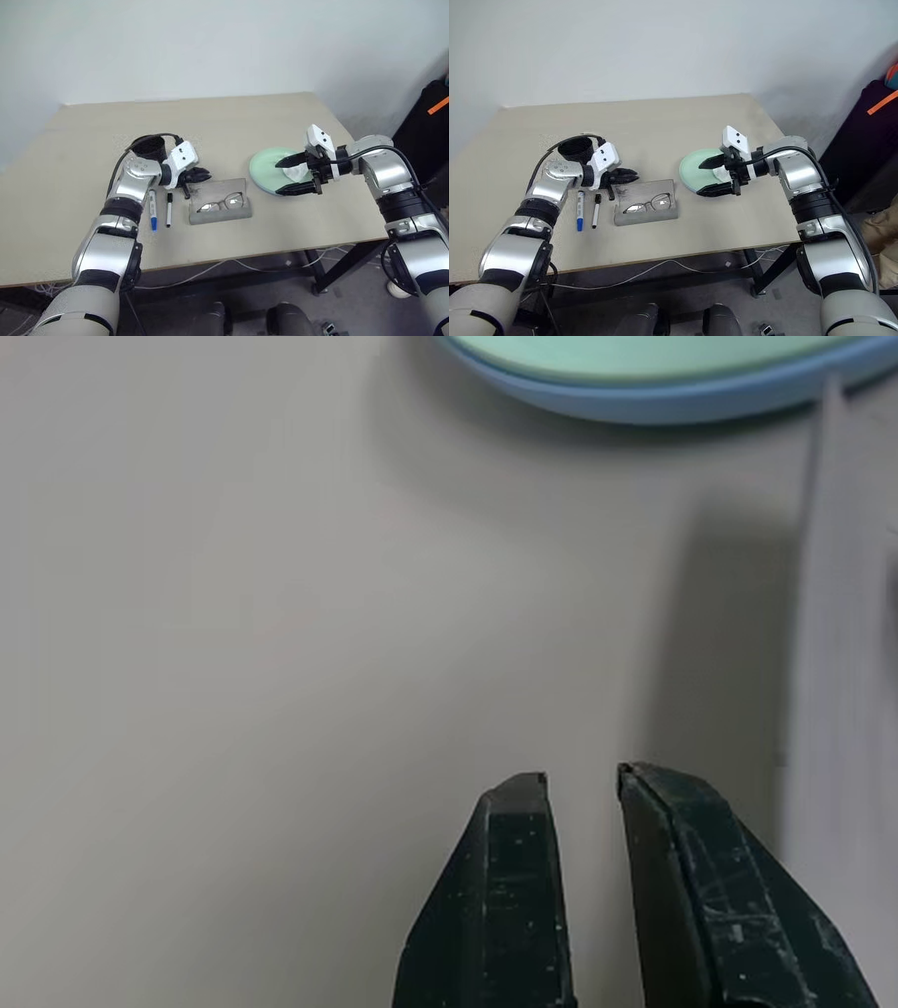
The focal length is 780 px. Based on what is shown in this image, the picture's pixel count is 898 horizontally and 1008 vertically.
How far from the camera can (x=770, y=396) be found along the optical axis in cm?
18.4

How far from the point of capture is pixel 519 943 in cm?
6.5

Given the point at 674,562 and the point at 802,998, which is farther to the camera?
the point at 674,562

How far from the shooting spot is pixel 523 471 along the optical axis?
21.8cm

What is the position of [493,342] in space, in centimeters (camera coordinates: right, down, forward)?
(1.3, -9.6, 23.1)

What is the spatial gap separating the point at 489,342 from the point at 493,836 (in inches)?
7.44

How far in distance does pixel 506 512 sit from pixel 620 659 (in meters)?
0.06

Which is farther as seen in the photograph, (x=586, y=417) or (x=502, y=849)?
(x=586, y=417)

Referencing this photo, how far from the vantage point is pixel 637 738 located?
0.16m

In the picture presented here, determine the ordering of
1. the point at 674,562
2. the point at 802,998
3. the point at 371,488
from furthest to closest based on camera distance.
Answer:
the point at 371,488
the point at 674,562
the point at 802,998

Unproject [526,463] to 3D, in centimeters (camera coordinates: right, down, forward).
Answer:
(2.2, -5.8, 21.9)

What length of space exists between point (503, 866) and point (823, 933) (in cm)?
2.9

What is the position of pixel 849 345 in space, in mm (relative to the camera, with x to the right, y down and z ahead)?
(92, -75, 174)

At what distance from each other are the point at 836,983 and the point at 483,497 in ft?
0.58

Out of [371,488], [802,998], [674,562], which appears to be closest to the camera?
[802,998]

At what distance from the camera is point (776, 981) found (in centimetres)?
5.9

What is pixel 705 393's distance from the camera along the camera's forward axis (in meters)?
0.18

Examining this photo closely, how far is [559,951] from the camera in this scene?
0.06 meters

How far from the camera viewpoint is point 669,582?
18.1 centimetres

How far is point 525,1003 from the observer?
6.0 centimetres

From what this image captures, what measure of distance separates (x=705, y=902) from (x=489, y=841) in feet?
0.07
